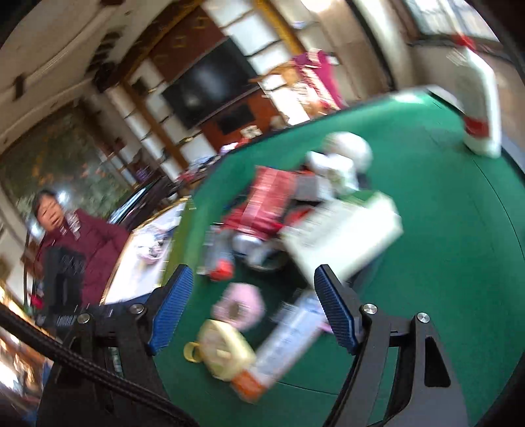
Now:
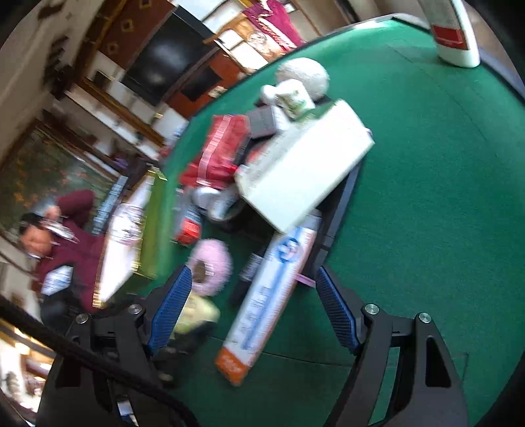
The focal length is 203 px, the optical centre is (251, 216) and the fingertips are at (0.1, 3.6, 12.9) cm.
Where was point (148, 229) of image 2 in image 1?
[173, 254]
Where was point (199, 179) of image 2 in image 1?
[243, 227]
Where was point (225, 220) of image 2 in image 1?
[265, 270]
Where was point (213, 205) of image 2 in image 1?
[251, 252]
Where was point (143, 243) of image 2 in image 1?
[167, 266]
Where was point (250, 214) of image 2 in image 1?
[289, 270]
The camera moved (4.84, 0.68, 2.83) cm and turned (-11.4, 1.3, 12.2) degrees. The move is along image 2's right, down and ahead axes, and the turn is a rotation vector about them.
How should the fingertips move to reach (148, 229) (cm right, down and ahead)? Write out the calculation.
Match in image 1: (173, 254)
Lens distortion: too large to triangulate
Estimated depth ~ 32.4 cm
Right of the camera ~ -18.0 cm
Down from the camera ~ 2.3 cm
From the fingertips = (right, down, depth) - fingertips = (-18.0, 2.3, 32.4) - (0.1, 3.6, 12.9) = (-18.1, -1.3, 19.5) cm
Is that point where the fingertips would close? no
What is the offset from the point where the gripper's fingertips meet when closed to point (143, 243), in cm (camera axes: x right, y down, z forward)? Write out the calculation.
Match in image 1: (167, 266)
Lens distortion: too large to triangulate
Estimated depth ~ 29.6 cm
Right of the camera ~ -17.6 cm
Down from the camera ~ 4.3 cm
From the fingertips = (right, down, depth) - fingertips = (-17.6, 4.3, 29.6) - (0.1, 3.6, 12.9) = (-17.7, 0.7, 16.7) cm
Is that point where the fingertips would close? no
